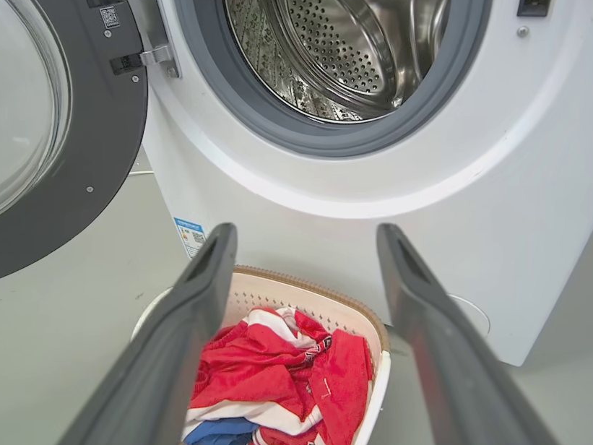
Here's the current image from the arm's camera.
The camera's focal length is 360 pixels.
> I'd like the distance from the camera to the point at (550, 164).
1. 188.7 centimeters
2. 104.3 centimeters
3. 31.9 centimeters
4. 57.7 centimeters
3.
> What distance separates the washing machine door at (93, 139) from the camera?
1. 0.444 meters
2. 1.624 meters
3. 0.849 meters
1.
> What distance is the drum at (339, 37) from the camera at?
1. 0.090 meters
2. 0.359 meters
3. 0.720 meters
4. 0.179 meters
3.
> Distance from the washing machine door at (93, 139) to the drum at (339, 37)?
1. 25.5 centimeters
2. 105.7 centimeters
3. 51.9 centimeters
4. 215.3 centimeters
3.
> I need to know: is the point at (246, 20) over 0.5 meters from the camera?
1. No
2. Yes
2.
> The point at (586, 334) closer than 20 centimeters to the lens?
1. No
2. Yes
1.
